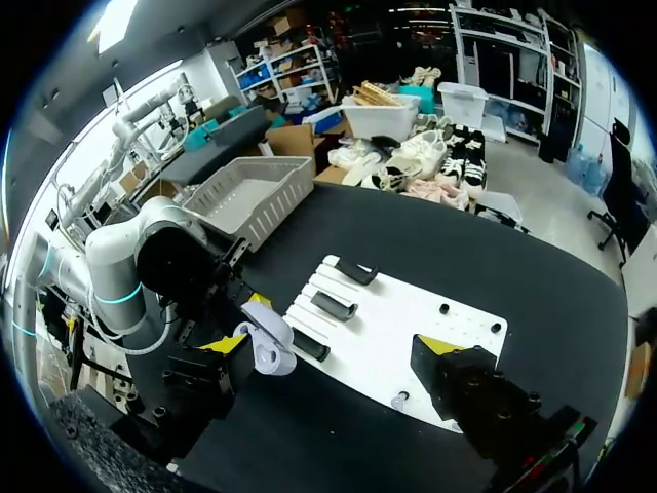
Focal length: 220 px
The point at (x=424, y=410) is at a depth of 18.8 cm.
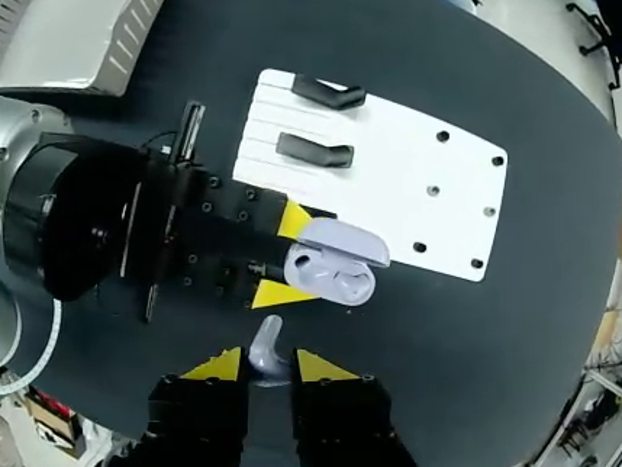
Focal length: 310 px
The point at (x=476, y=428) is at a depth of 35.8 cm.
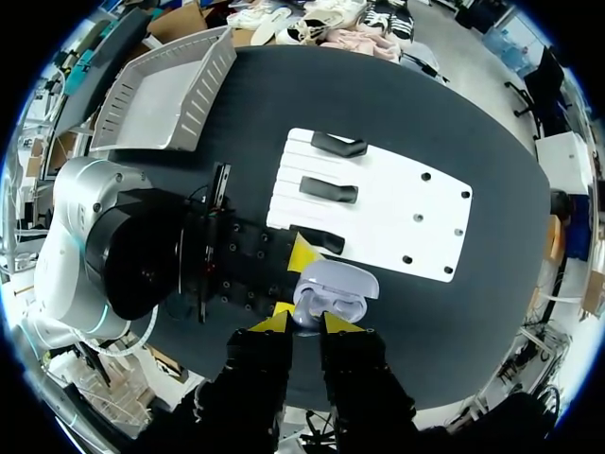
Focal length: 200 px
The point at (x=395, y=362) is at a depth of 28.8 cm.
